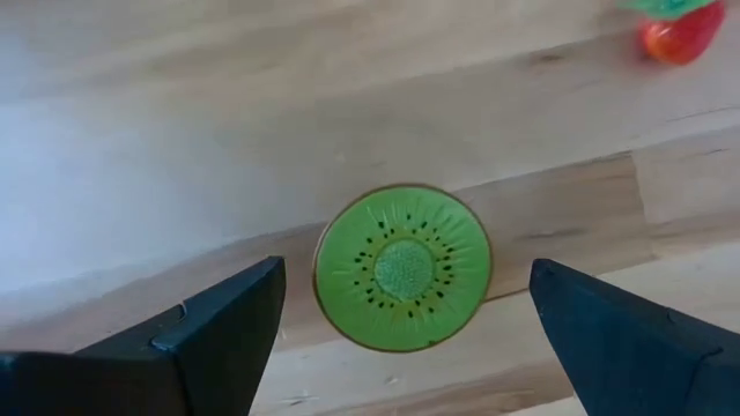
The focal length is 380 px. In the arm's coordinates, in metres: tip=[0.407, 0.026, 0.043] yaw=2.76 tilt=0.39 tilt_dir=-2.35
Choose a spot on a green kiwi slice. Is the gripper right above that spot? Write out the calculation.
Green kiwi slice: pixel (401, 261)
Spot straight below the gripper: (406, 276)
Error right in the image ≈ -0.003 m
Error up in the image ≈ 0.004 m
Image right, in the arm's axes = (cos(yaw), sin(yaw)) = (cos(2.76), sin(2.76)) = (-0.928, 0.372)
Image up, in the arm's axes = (-sin(yaw), cos(yaw)) = (-0.372, -0.928)
Move = error right × image right + error up × image up = -0.003 × (-0.928, 0.372) + 0.004 × (-0.372, -0.928) = (0.001, -0.005) m
Goal = tip + move = (0.407, 0.026) + (0.001, -0.005) = (0.408, 0.021) m
Distance to move = √(0.001² + (-0.005)²) = 0.005 m
Lined up (within 0.02 m)? 0.005 < 0.02, so yes
